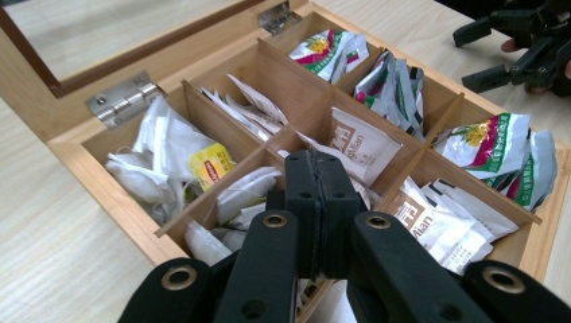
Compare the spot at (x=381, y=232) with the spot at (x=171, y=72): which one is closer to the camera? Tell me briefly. The spot at (x=381, y=232) is in front.
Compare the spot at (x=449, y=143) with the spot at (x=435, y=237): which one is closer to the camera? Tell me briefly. The spot at (x=435, y=237) is in front.
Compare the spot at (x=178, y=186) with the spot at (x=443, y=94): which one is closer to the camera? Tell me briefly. The spot at (x=178, y=186) is in front.
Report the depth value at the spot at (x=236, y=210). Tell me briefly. About 6 inches.
